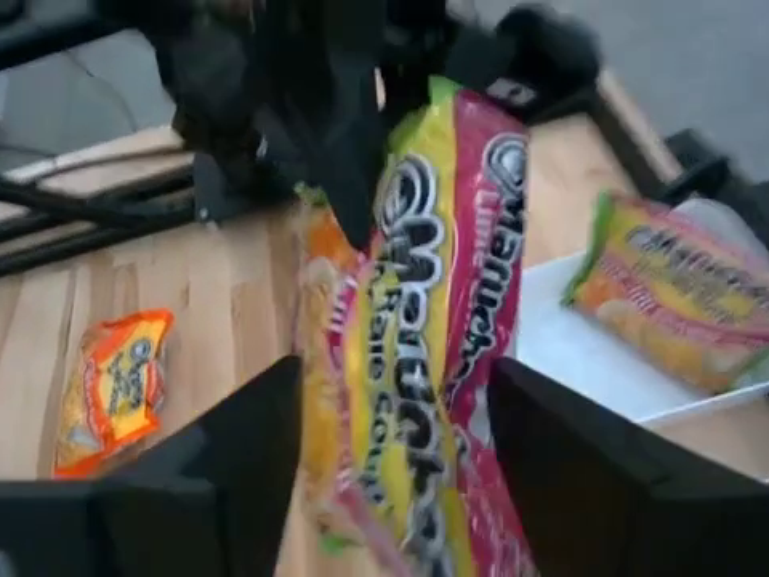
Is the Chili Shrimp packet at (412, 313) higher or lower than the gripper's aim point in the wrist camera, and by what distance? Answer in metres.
0.011 m up
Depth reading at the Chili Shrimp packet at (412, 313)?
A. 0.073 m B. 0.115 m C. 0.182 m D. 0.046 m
B. 0.115 m
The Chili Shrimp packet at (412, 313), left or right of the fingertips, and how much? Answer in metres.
0.003 m right
